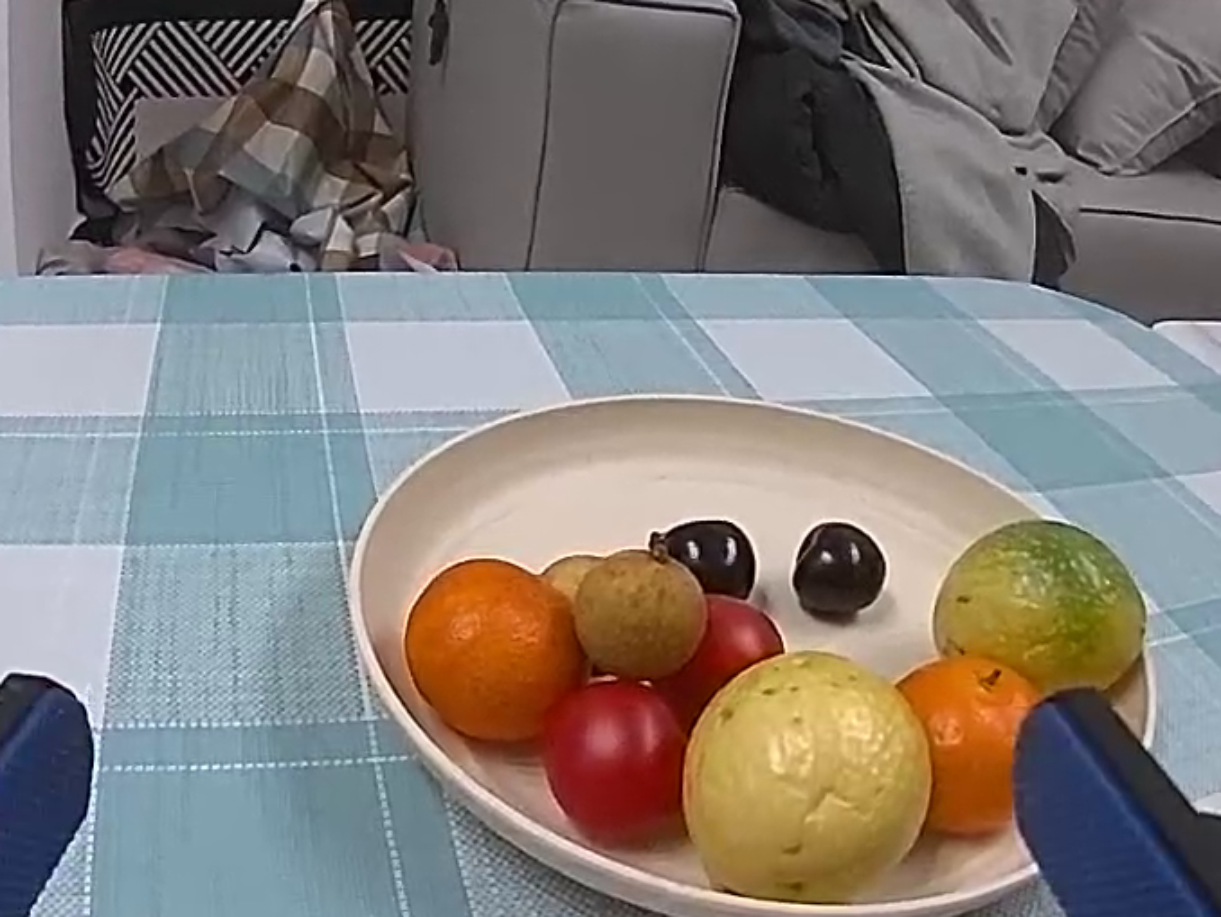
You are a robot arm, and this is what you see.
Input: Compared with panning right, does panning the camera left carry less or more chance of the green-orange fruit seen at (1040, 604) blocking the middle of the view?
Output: less
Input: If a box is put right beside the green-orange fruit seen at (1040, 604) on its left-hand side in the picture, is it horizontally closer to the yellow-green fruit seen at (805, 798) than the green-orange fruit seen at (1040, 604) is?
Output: yes
